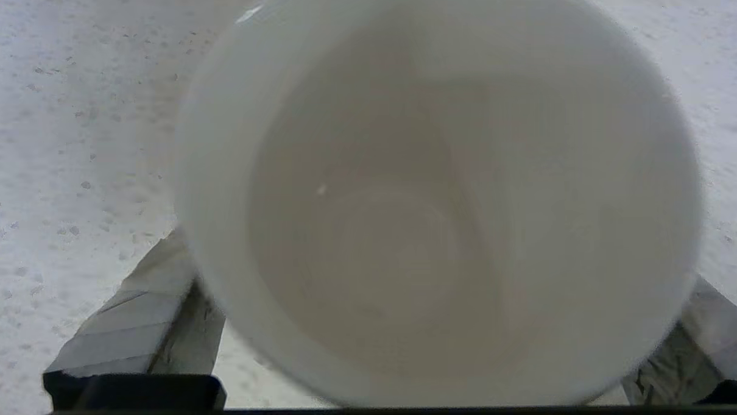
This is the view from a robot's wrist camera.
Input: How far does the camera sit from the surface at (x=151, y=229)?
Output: ~5.7 inches
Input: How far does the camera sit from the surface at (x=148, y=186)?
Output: ~5.8 inches
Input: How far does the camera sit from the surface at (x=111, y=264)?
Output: ~5.5 inches
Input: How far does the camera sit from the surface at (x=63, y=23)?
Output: ~6.5 inches
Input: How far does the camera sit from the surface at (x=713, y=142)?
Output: ~7.2 inches
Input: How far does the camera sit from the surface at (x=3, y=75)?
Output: ~6.1 inches
